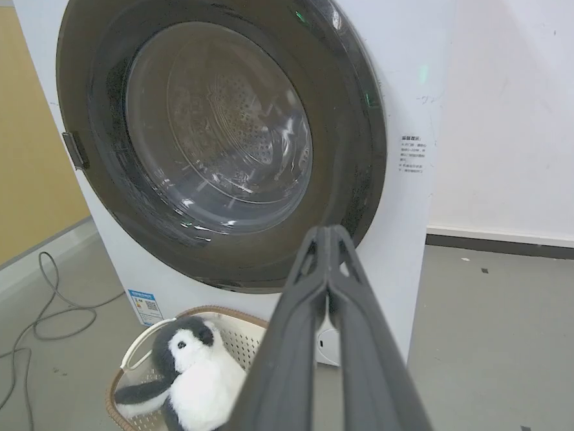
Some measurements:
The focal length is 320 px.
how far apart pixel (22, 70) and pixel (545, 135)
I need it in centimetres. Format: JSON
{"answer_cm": 145.2}

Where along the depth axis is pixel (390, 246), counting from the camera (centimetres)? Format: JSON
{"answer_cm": 44.6}

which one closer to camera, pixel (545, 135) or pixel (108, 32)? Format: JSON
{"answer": "pixel (108, 32)"}

